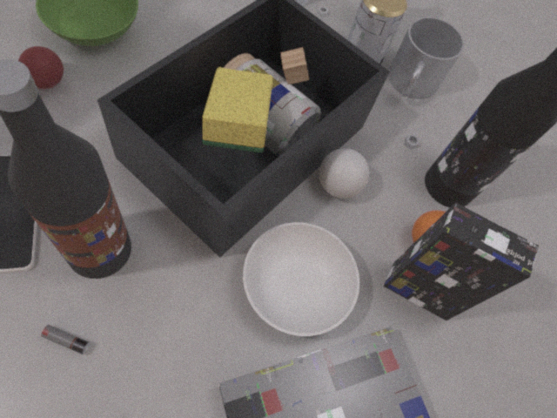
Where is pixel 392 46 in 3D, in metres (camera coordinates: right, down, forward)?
(0.194, -0.277, 0.797)

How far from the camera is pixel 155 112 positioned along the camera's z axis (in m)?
0.610

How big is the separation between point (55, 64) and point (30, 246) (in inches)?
9.97

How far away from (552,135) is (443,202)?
255 millimetres

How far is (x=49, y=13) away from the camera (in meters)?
0.693

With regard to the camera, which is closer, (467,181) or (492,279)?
(492,279)

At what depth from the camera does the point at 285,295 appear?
0.571m

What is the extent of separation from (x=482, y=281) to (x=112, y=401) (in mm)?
407

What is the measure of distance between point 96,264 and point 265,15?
1.321ft

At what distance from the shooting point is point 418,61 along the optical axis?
0.689 meters

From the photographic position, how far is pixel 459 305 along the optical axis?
0.541 meters

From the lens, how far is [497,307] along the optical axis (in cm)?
60.6

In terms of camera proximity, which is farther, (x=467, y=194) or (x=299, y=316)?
(x=467, y=194)

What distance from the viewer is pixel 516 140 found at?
0.519m

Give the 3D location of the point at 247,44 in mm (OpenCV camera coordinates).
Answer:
(-44, -236, 671)

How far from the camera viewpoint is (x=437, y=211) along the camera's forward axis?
60.2 cm

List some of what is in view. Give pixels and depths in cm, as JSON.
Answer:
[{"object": "mug", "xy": [421, 64], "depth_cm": 67.8}]

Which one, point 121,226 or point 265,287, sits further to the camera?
point 265,287
